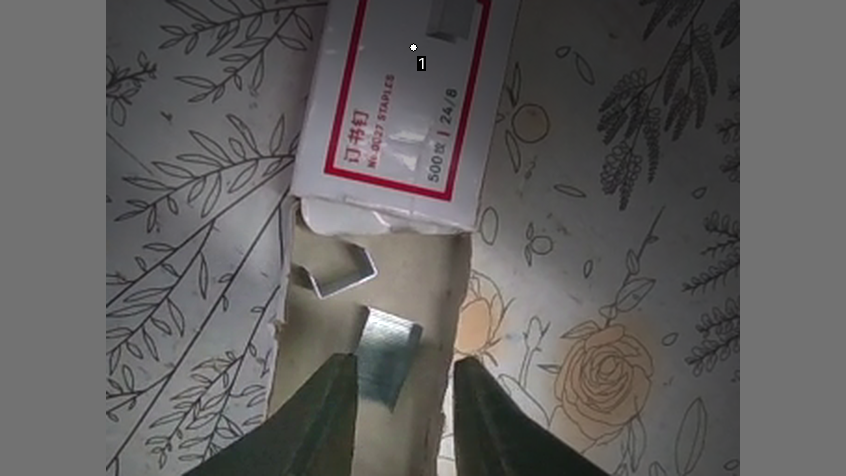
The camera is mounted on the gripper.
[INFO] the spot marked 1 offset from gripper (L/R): 3 mm right
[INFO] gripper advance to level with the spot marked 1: 47 mm
